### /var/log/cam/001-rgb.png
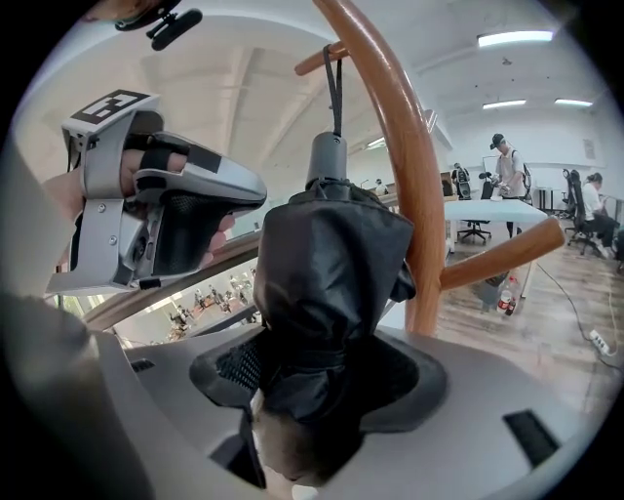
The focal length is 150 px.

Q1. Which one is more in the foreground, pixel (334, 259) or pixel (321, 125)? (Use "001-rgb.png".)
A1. Pixel (334, 259)

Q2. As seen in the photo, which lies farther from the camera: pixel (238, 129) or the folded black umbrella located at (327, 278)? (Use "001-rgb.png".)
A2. Pixel (238, 129)

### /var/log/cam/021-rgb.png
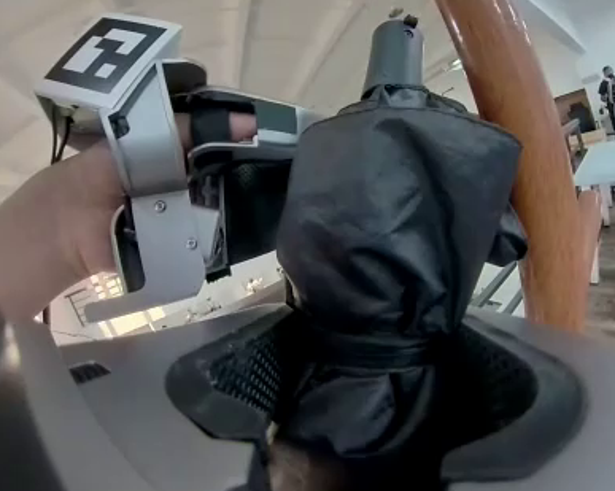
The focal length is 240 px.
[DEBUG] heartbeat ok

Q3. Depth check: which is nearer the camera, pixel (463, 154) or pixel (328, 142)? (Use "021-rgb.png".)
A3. Pixel (463, 154)

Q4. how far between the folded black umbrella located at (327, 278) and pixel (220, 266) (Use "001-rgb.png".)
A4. Roughly 0.5 metres

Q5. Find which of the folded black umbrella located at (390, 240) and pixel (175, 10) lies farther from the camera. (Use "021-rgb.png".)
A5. Pixel (175, 10)

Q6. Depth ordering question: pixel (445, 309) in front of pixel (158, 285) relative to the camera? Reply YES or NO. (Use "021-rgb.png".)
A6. YES

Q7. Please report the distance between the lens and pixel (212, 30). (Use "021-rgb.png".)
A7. Roughly 2.7 metres

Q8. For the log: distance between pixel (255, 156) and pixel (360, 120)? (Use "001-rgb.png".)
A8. Roughly 3.9 metres

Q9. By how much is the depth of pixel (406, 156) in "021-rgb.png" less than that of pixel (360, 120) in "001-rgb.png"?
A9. 3.7 metres

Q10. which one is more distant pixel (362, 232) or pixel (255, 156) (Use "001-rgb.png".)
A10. Pixel (255, 156)

